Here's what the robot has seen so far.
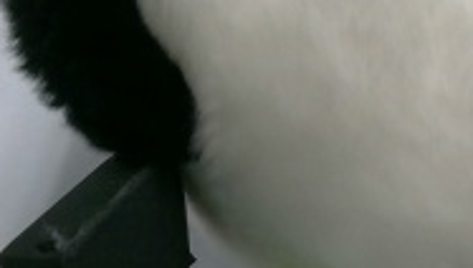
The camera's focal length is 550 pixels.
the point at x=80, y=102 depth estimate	8.1 cm
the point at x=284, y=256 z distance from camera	9.0 cm
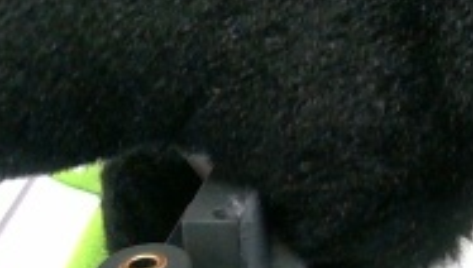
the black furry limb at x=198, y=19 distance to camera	7.4 cm
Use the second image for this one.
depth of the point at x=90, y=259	29.4 cm
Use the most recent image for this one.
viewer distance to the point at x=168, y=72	7.6 cm
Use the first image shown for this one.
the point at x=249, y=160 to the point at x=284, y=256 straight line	1.9 cm
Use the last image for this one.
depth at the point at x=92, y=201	32.1 cm
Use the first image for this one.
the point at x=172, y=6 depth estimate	7.7 cm
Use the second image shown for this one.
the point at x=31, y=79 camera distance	7.8 cm
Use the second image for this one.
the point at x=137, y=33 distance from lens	7.5 cm
